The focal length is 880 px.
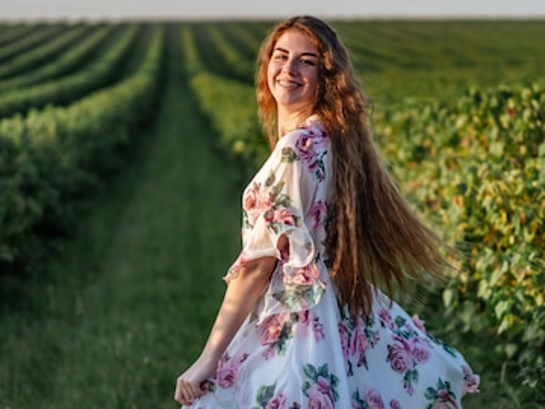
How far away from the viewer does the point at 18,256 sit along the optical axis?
9018 millimetres

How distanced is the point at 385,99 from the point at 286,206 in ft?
32.3

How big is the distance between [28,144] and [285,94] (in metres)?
7.91

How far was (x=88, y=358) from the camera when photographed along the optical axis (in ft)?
20.7

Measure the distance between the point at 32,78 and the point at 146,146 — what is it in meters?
23.2

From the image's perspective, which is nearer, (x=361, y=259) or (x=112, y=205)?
(x=361, y=259)

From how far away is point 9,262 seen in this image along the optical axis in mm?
8793

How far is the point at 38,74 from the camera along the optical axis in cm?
5088

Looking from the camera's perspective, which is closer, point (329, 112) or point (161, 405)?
point (329, 112)

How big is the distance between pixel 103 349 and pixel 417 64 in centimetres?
3590

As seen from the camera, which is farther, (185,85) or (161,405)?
(185,85)

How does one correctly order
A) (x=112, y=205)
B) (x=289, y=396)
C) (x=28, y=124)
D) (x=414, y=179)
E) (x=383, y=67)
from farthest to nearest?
(x=383, y=67), (x=112, y=205), (x=28, y=124), (x=414, y=179), (x=289, y=396)

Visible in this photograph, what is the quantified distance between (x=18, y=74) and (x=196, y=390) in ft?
181

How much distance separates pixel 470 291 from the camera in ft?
19.0

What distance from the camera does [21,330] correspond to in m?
7.13

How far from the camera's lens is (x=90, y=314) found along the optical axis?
766cm

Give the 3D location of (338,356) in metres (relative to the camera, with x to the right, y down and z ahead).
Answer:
(0.21, 0.48, 2.81)

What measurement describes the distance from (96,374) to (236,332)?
338 cm

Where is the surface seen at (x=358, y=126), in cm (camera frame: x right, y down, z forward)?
(29, -27, 302)

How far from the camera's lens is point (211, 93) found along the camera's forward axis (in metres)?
31.6

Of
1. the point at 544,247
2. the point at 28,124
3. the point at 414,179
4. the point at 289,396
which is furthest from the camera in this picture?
the point at 28,124

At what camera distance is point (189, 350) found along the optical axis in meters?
6.39

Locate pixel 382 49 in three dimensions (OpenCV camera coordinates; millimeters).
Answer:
(6679, -9444, 53476)
